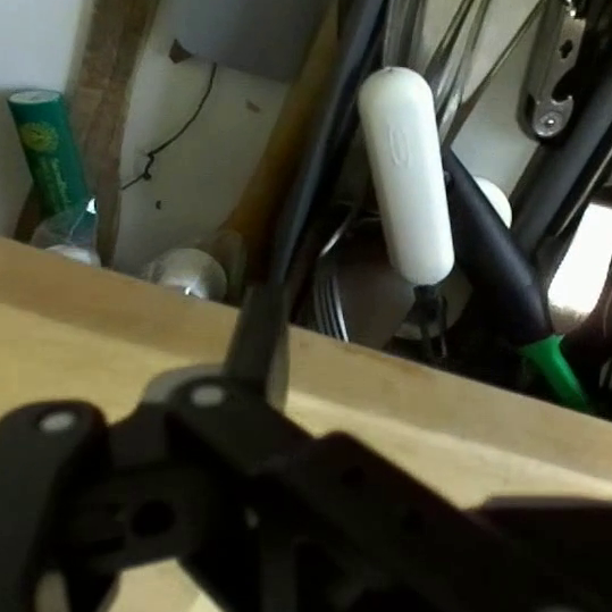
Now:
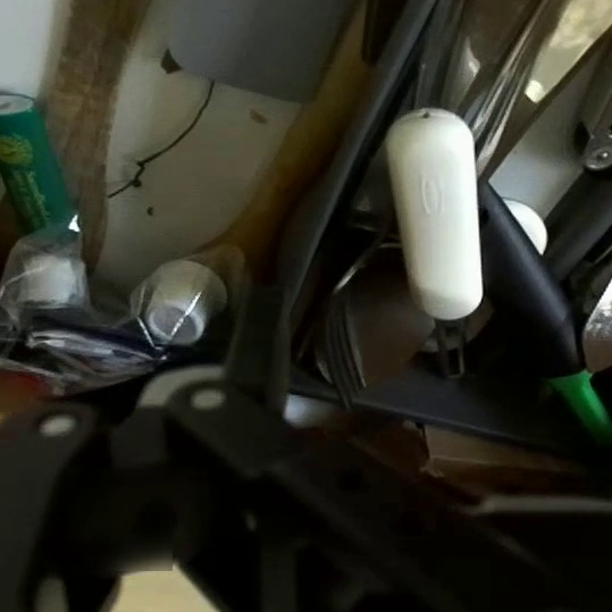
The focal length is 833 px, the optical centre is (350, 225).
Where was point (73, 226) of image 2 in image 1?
[90, 209]
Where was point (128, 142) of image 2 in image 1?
[140, 135]
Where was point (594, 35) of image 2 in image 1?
[529, 8]
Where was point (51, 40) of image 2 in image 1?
[77, 39]
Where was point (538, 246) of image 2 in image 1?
[503, 218]
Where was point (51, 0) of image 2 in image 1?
[78, 2]
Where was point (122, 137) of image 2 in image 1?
[134, 130]
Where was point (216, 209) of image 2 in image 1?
[216, 200]
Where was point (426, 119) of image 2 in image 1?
[390, 73]
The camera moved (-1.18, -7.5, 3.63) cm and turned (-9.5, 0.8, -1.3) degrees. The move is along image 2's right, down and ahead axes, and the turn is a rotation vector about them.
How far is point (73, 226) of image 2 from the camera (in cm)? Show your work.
Same point in image 1: (90, 209)
Lens distortion: small
Corrected for the turn = (90, 209) rotated by (9.5, -0.8, 1.3) degrees = (74, 62)
Shift in y = 62 - 226 = -164 px
Pixels from centre = 62 - 225 = -163 px
Depth = (focal length × move down - pixels from centre × move ahead) / shift = (833 × (-7.5) - (-163) × 3.63) / (-164) = (-6247.5 - (-591.69)) / (-164) = -5655.81 / (-164) = 34.5 cm
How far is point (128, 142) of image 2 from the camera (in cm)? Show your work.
Same point in image 1: (140, 135)
Lens distortion: small
Corrected for the turn = (140, 135) rotated by (9.5, -0.8, 1.3) degrees = (124, -14)
Shift in y = -14 - 142 = -156 px
Pixels from centre = -14 - 225 = -239 px
Depth = (focal length × move down - pixels from centre × move ahead) / shift = (833 × (-7.5) - (-239) × 3.63) / (-156) = (-6247.5 - (-867.57)) / (-156) = -5379.93 / (-156) = 34.5 cm
